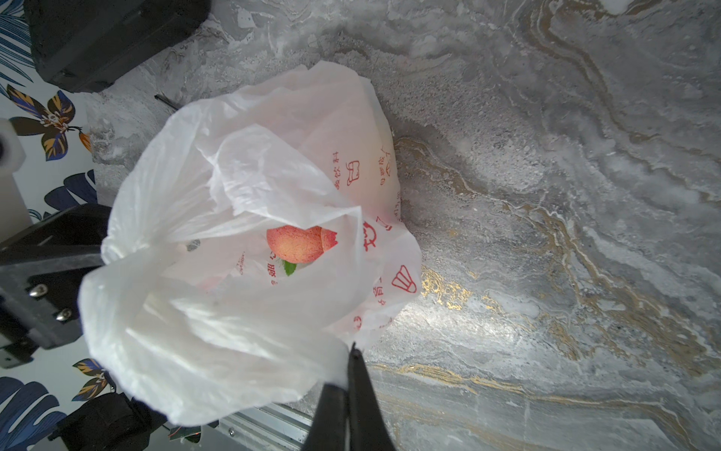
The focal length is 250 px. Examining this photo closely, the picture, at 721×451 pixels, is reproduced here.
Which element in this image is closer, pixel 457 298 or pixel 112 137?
pixel 457 298

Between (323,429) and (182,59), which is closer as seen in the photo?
(323,429)

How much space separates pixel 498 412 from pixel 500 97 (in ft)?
0.88

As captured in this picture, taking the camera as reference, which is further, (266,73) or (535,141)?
(266,73)

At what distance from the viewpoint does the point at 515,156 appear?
211 mm

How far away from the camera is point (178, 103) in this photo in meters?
0.39

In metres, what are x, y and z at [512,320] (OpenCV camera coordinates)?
(0.146, 0.083, 0.224)

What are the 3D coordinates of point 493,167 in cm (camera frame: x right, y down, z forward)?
(12.5, -4.3, 21.8)

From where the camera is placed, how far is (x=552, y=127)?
19.9 cm

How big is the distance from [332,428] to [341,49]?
0.30 m

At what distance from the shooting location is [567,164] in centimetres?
19.7

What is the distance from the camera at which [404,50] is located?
0.24 meters

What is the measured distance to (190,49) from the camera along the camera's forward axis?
36.4 cm

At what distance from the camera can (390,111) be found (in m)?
0.25

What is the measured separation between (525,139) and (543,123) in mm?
16

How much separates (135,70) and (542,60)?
1.892ft

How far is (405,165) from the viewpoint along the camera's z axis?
0.25 meters
